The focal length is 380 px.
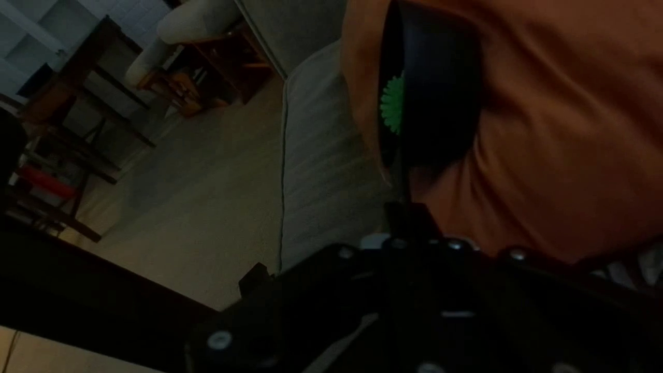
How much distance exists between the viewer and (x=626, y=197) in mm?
152

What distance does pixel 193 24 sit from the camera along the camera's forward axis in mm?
1398

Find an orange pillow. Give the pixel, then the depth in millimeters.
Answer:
(564, 134), 153 millimeters

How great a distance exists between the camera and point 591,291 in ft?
0.34

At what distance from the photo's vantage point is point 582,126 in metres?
0.15

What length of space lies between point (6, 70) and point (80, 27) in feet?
2.19

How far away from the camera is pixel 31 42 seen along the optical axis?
251.8cm

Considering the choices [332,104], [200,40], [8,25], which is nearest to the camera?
[332,104]

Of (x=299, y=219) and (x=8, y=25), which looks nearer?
(x=299, y=219)

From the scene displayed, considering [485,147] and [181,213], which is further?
[181,213]

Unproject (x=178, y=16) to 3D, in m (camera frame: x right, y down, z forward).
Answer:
(-0.594, -0.656, 1.454)

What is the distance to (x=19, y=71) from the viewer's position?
264.4 cm

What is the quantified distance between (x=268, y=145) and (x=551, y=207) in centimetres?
129.8

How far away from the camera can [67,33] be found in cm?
249.6

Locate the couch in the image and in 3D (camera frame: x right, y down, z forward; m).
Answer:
(331, 155), at (-0.003, -0.038, 0.445)

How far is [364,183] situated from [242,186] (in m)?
1.01

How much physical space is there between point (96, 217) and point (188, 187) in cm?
77.1

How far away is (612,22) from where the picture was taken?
147mm

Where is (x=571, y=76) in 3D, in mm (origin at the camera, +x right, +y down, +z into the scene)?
(96, -45, 154)
